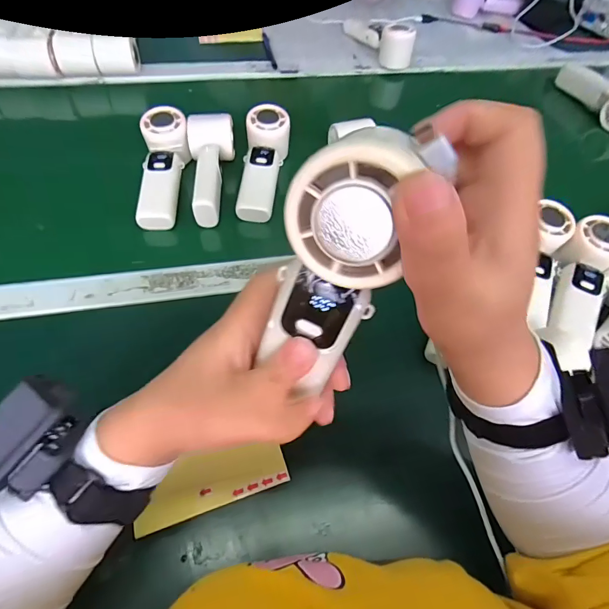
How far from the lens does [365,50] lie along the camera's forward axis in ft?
2.34

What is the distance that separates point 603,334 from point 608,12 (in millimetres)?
823

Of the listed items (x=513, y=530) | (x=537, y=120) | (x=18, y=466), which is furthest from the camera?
(x=513, y=530)

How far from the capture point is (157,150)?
489mm

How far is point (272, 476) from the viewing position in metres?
0.32

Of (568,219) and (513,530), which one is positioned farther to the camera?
(568,219)

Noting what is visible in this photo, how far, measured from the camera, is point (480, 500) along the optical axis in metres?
0.27

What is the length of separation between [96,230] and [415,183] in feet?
2.58

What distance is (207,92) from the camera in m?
0.90

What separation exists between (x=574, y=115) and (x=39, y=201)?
963 mm

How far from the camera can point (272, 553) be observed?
28.8 centimetres

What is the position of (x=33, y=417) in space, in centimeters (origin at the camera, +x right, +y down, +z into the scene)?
(-13.8, 5.8, 20.1)

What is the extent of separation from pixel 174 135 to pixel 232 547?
1.475 feet

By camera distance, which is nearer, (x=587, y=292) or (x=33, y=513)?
(x=33, y=513)

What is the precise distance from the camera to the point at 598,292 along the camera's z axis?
0.40m

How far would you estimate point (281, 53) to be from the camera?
69.1cm

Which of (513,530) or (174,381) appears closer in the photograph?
(174,381)

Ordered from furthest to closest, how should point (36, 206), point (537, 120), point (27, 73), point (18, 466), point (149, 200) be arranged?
point (36, 206), point (27, 73), point (149, 200), point (18, 466), point (537, 120)

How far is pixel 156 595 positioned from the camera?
28.0 cm

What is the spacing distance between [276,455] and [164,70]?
25.08 inches

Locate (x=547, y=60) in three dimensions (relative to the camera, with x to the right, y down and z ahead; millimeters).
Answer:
(445, -447, 722)

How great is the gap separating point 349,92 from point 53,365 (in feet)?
2.44

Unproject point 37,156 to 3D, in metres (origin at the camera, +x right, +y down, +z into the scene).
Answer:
(-0.460, -0.255, 0.680)
